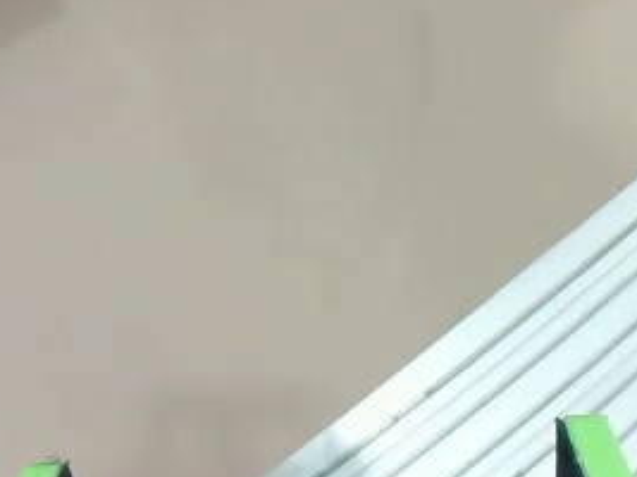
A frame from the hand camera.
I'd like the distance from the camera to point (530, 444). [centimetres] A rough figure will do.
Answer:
62cm
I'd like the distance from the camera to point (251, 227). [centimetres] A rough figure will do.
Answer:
49cm
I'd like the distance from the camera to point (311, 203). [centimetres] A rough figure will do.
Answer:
50cm
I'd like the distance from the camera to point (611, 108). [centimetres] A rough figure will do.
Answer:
52cm
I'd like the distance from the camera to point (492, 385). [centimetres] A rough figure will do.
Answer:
63cm
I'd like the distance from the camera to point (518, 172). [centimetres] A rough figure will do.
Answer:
51cm
